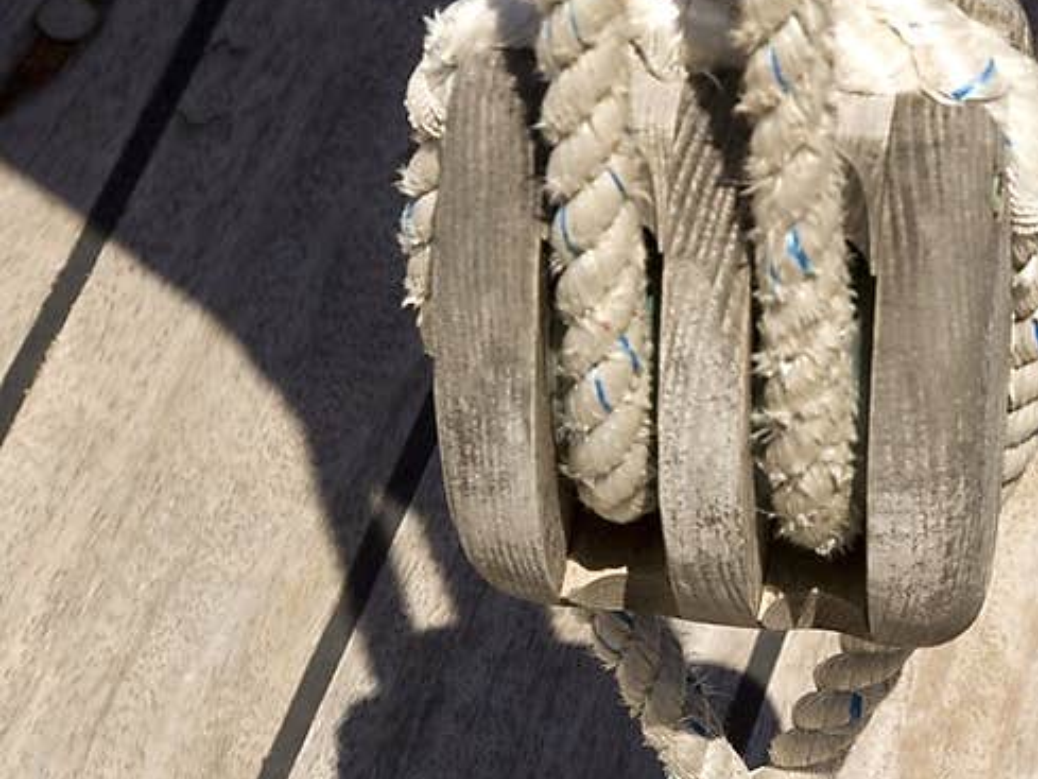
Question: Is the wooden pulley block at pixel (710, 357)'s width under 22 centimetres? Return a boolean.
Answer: True

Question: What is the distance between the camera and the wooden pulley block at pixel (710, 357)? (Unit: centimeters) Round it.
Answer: Measured from the camera, the wooden pulley block at pixel (710, 357) is 84 centimetres away.

